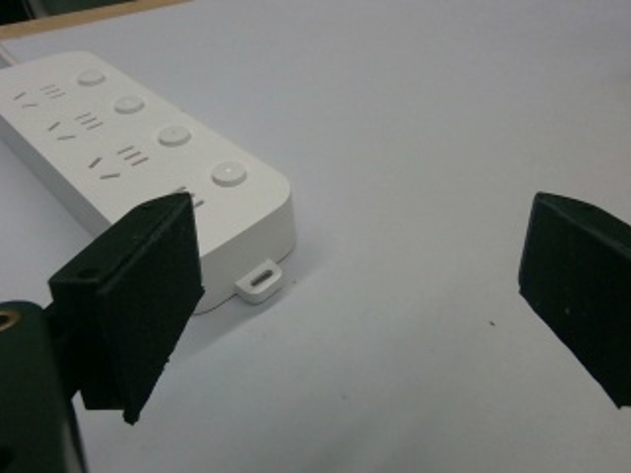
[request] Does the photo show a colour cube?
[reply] no
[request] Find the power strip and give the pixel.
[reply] (135,156)
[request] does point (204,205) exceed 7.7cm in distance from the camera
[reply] yes
